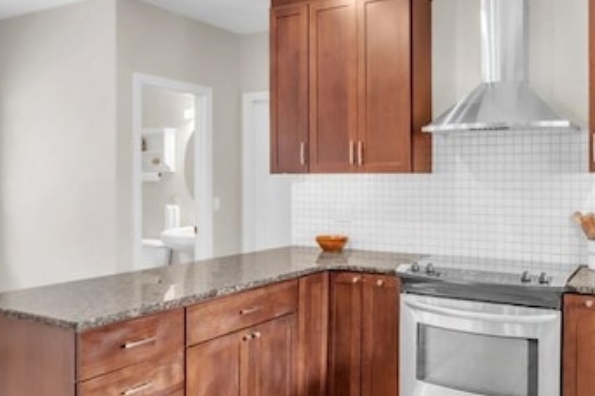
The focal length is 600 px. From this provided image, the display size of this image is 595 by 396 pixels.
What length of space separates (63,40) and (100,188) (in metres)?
1.17

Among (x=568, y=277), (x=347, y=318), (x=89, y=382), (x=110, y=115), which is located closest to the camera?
(x=89, y=382)

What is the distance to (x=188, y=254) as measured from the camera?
18.6 ft

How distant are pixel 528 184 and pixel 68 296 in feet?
7.80

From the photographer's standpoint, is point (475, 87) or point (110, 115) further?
point (110, 115)

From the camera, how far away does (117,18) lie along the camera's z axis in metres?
4.18

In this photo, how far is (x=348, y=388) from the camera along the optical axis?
3.27 m

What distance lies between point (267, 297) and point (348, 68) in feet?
4.87

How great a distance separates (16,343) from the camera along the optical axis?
85.9 inches

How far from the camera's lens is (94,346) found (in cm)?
210

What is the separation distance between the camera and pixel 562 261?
10.4ft

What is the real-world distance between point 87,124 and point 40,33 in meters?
0.91

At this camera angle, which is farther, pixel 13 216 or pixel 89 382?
pixel 13 216

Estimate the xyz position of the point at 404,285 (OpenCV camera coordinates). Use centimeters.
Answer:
(54, 44, 301)

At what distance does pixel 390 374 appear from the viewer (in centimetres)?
312

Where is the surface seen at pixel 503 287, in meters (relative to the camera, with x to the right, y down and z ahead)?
(0.94, 0.41, 2.69)

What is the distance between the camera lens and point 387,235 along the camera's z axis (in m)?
3.78

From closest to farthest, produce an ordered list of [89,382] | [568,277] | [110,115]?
[89,382] → [568,277] → [110,115]

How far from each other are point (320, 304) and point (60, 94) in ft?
8.60

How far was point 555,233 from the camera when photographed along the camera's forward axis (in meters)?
3.19

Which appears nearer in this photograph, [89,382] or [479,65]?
[89,382]

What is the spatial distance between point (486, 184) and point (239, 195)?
2.57 m

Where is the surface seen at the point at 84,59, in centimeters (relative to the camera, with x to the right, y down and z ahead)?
(-151, -99, 436)
